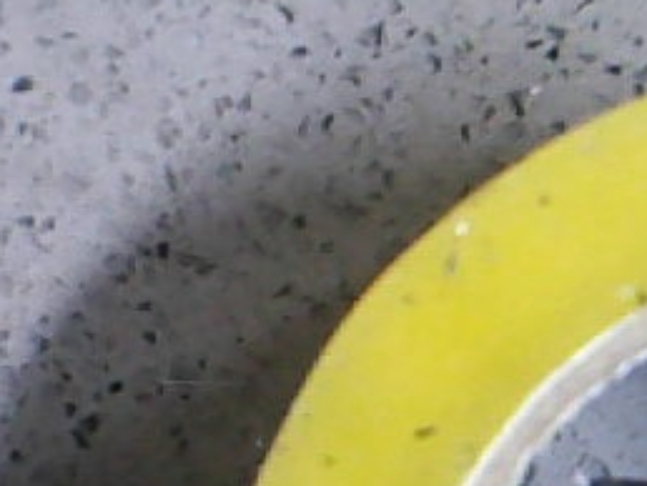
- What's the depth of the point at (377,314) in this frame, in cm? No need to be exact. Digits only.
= 11
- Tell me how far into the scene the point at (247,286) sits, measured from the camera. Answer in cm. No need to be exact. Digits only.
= 15
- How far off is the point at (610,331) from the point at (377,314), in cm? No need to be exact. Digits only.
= 2
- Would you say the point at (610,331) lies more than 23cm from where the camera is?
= No
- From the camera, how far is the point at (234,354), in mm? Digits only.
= 154
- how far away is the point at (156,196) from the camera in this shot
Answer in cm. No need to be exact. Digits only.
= 16
